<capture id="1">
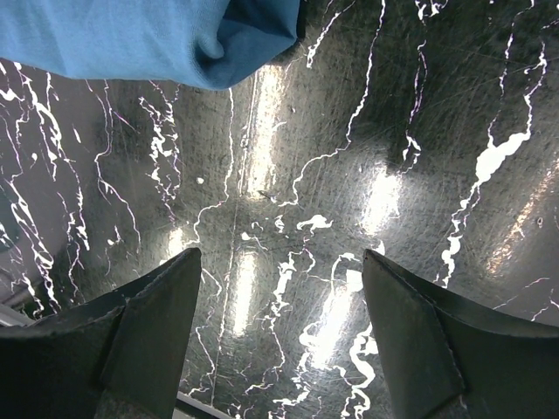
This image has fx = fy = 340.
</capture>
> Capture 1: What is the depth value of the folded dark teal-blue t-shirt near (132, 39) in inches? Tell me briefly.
Somewhere near 6 inches.
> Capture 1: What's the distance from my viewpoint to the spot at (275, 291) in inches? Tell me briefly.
Depth: 10 inches.
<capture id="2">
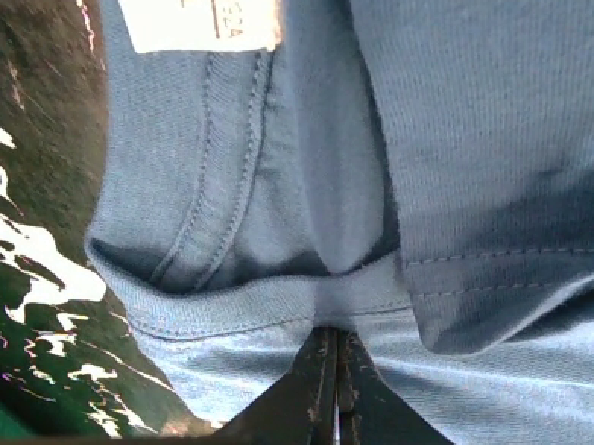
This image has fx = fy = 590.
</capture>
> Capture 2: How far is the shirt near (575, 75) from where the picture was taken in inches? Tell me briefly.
The camera is 3 inches from the shirt near (575, 75).
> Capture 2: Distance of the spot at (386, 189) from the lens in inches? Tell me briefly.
Approximately 4 inches.
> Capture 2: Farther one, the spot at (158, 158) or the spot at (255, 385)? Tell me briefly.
It would be the spot at (255, 385).
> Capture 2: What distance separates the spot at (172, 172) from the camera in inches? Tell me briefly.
That's 4 inches.
